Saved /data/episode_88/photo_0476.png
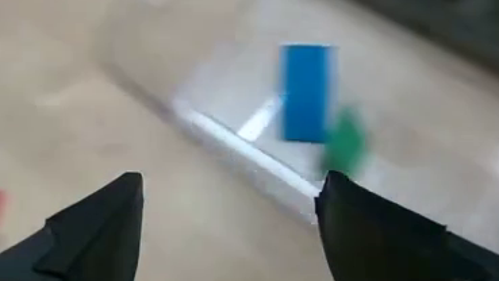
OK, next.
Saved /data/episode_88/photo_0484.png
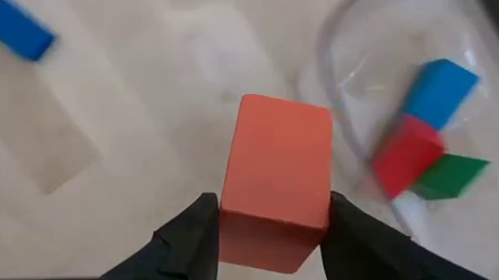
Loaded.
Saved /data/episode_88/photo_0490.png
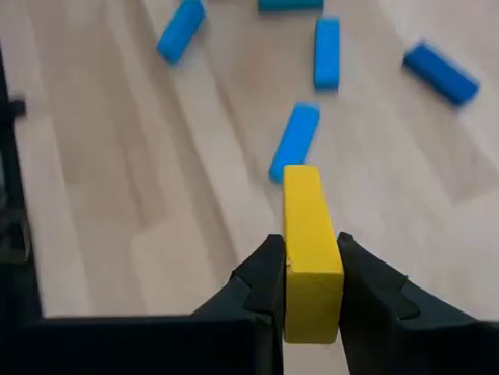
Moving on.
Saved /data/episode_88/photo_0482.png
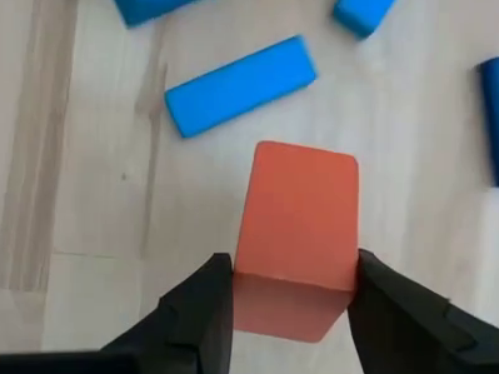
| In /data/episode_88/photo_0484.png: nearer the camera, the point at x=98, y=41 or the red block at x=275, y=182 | red block at x=275, y=182 |
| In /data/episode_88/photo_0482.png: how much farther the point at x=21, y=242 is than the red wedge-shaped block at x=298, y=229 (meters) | 0.107 |
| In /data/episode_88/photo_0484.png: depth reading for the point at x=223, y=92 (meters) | 0.260 |
